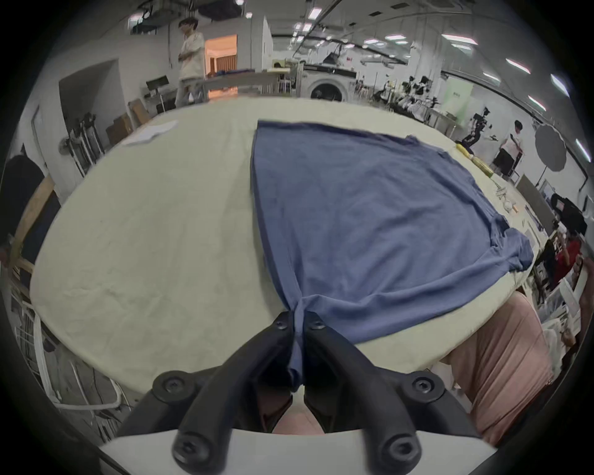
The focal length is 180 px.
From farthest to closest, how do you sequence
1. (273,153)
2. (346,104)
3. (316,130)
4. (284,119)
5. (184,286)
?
(346,104)
(284,119)
(316,130)
(273,153)
(184,286)

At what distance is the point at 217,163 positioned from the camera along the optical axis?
0.866ft

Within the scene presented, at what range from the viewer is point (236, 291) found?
0.141m

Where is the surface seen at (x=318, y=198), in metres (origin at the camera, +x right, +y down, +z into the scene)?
(0.027, -0.051, 0.225)

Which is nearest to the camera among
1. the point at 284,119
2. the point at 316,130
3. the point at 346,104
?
the point at 316,130

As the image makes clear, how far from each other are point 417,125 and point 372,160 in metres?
0.903

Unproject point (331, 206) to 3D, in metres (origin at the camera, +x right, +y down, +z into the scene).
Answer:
(0.044, -0.041, 0.220)

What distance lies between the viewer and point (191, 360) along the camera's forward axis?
99 mm

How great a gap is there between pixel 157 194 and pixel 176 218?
0.081m

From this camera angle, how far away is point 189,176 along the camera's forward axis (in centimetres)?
23.8

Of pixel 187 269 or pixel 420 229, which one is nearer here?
pixel 187 269

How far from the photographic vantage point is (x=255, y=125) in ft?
1.280

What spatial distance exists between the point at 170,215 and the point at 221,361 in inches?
7.16

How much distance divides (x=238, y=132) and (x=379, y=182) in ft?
1.096

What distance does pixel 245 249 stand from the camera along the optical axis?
0.554 feet

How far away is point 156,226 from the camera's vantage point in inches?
6.86

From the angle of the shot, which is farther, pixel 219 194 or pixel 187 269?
pixel 219 194

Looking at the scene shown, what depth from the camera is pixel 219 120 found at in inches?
16.93

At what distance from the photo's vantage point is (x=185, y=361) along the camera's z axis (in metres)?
0.098

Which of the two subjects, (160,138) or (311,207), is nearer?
(311,207)

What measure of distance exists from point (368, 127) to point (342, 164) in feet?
1.135

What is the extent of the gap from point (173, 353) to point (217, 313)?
5.6cm

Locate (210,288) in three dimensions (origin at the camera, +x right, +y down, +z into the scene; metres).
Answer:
(-0.077, 0.045, 0.140)
